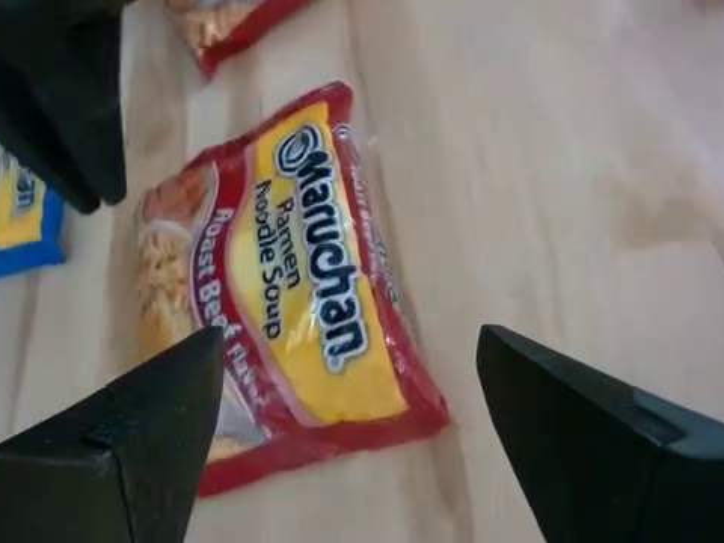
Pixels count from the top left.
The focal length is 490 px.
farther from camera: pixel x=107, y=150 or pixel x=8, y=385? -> Pixel x=8, y=385.
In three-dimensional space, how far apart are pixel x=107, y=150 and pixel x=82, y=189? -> Around 22mm.
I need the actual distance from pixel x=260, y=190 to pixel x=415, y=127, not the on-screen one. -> Around 80mm.
